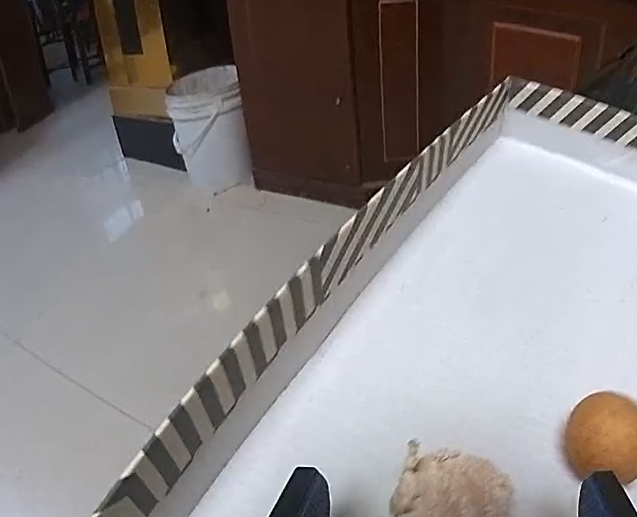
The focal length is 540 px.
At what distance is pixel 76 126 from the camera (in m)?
2.763

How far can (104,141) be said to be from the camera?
8.100 feet

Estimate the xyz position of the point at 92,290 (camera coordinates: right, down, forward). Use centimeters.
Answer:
(-68.6, 7.0, 153.8)

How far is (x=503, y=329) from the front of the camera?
0.181 meters

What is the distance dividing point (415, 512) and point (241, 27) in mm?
1564

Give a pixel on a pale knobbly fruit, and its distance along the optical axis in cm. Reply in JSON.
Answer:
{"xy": [452, 502], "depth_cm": 11.8}

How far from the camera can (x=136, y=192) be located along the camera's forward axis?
6.459 feet

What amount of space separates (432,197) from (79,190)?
215.8cm

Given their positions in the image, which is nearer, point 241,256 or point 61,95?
point 241,256

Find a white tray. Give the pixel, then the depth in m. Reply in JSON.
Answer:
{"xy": [547, 237], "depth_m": 0.219}

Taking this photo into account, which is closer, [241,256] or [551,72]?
[551,72]

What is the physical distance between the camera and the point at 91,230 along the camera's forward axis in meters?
1.822

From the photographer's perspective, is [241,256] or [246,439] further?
[241,256]

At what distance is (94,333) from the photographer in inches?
54.61

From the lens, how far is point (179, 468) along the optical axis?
0.126 m

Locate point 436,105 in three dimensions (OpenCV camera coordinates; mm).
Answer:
(316, -445, 1491)

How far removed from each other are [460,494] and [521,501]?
0.088ft

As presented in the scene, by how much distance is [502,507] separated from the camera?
0.118 m

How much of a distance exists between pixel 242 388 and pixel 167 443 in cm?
3.0
